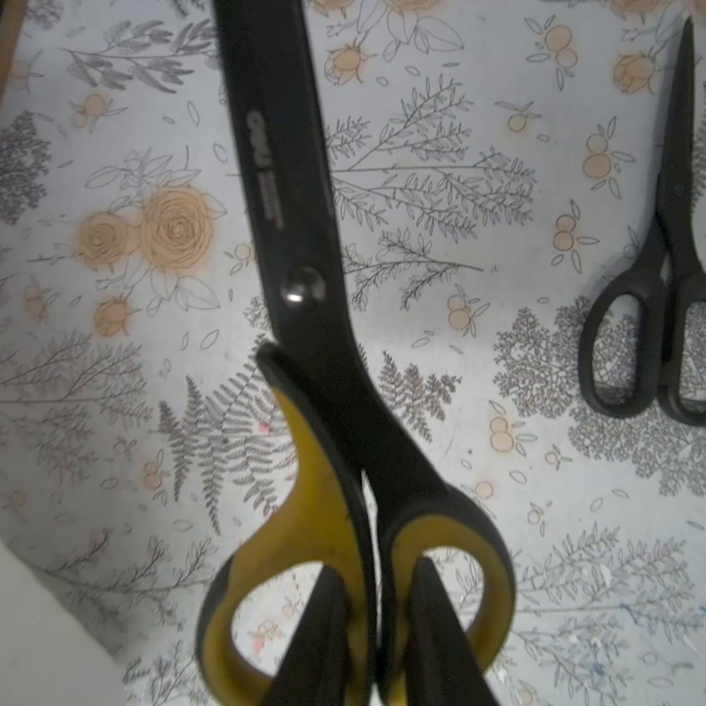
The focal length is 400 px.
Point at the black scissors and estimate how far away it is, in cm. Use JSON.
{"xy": [666, 302], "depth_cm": 18.4}
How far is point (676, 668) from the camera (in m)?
0.189
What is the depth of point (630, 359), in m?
0.190
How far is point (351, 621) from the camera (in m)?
0.075
